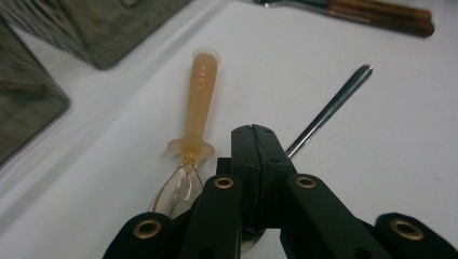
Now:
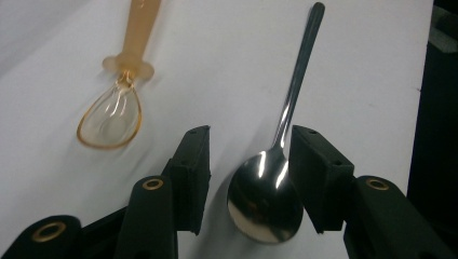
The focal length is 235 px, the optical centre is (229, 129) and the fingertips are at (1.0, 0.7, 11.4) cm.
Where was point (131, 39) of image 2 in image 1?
[193, 120]
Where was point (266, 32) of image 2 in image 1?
[316, 101]
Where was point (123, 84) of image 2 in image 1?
[187, 165]
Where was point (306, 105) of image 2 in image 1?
[366, 180]
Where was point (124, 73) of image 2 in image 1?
[188, 156]
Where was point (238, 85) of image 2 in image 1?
[294, 160]
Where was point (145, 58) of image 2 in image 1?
[204, 137]
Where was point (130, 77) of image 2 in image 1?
[193, 159]
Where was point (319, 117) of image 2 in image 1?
[382, 194]
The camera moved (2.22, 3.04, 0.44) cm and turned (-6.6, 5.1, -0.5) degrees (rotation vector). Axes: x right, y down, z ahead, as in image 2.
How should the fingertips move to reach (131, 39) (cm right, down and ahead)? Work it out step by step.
Same point in image 1: (193, 120)
Lens distortion: small
With the camera's turn undone = (193, 120) rotated by (6.6, -5.1, 0.5) degrees = (171, 92)
Shift in y = 92 - 39 = 53 px
Pixels from centre = 92 - 129 = -37 px
Depth = (focal length * move down - pixels from centre * move ahead) / shift = (235 * 3.04 - (-37) * 0.44) / 53 = (714.4 - (-16.28)) / 53 = 730.68 / 53 = 13.8 cm
Right of the camera = (x - centre x) * depth / focal length = (131 - 229) * 13.8 / 235 = -5.8 cm
Down from the camera = (y - centre y) * depth / focal length = (39 - 129) * 13.8 / 235 = -5.3 cm
Offset = (right, down, depth) - fingertips = (-5.8, -5.3, 13.8) - (1.0, 0.7, 11.4) = (-6.8, -6.0, 2.4) cm
Would the fingertips close on that exact spot? no
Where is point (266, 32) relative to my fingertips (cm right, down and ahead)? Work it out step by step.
Same point in image 1: (316, 101)
Lens distortion: small
With the camera's turn undone = (316, 101) rotated by (6.6, -5.1, 0.5) degrees = (295, 75)
Shift in y = 75 - 32 = 43 px
Pixels from centre = 75 - 129 = -54 px
Depth = (focal length * move down - pixels from centre * move ahead) / shift = (235 * 3.04 - (-54) * 0.44) / 43 = (714.4 - (-23.76)) / 43 = 738.16 / 43 = 17.2 cm
Right of the camera = (x - centre x) * depth / focal length = (266 - 229) * 17.2 / 235 = 2.7 cm
Down from the camera = (y - centre y) * depth / focal length = (32 - 129) * 17.2 / 235 = -7.1 cm
Offset = (right, down, depth) - fingertips = (2.7, -7.1, 17.2) - (1.0, 0.7, 11.4) = (1.7, -7.8, 5.8) cm
Would the fingertips close on that exact spot? no
